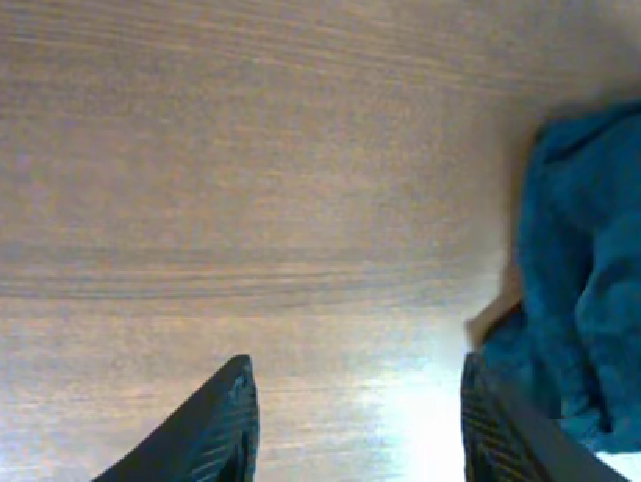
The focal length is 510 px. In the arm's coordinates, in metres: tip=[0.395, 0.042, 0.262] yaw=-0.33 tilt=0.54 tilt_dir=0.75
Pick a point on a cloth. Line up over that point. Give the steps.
Cloth: at (630, 166)
Where the gripper would land: (253, 253)
Gap right in the image ~ 0.281 m
Gap up in the image ~ 0.069 m
Image right, in the arm's axes = (cos(yaw), sin(yaw)) = (cos(-0.33), sin(-0.33)) = (0.946, -0.324)
Image up, in the arm's axes = (-sin(yaw), cos(yaw)) = (0.324, 0.946)
Move = gap right * image right + gap up * image up = 0.281 * (0.946, -0.324) + 0.069 * (0.324, 0.946) = (0.288, -0.026) m
Target = tip + move = (0.395, 0.042) + (0.288, -0.026) = (0.683, 0.016) m
Distance to move = sqrt(0.288**2 + (-0.026)**2) = 0.289 m
Lined up already (within 0.02 m)? 0.289 >= 0.02, so no
